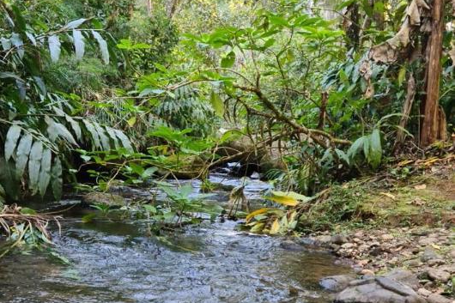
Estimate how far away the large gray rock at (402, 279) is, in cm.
294.9
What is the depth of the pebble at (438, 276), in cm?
278.7
